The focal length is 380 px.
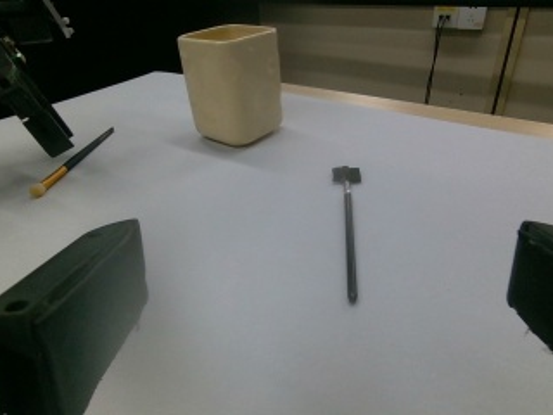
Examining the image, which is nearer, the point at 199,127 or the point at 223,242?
the point at 223,242

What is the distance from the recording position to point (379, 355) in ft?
0.621

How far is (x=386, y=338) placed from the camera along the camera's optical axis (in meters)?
0.197

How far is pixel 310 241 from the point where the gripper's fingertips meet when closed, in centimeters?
15.9

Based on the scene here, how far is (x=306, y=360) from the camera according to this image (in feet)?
0.625

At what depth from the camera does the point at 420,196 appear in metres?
0.305

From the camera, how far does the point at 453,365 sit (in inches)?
7.11

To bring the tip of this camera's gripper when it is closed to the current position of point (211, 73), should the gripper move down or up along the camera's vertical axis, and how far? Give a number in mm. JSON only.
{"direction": "up", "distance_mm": 139}

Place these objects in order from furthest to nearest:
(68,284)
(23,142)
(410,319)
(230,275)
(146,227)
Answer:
(23,142) > (146,227) > (230,275) > (410,319) > (68,284)

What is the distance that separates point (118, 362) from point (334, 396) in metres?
0.114

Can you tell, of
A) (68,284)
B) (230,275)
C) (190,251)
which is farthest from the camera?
(190,251)

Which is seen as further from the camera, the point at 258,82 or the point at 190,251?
the point at 258,82

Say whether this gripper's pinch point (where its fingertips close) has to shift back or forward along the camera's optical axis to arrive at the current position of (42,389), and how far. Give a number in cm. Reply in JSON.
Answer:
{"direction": "back", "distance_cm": 5.5}

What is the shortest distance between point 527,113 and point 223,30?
1.314 meters

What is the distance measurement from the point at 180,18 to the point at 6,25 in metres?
0.782

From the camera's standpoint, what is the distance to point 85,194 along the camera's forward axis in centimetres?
35.3

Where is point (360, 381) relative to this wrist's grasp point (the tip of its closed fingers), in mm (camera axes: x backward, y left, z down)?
(-67, -27, 75)

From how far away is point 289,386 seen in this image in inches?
7.08

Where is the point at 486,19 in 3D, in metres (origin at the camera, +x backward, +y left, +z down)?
(-1.233, -0.711, -0.635)

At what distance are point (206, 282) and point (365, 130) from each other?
0.268 meters

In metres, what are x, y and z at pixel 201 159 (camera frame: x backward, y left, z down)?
(-0.395, 0.078, -0.050)

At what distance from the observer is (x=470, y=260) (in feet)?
0.787

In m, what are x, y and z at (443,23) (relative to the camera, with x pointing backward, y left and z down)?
(-1.294, -0.589, -0.650)

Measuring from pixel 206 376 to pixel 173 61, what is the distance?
1.009 meters

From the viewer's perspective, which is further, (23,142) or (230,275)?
(23,142)

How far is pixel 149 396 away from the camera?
0.599 feet

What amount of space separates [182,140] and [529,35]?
4.298ft
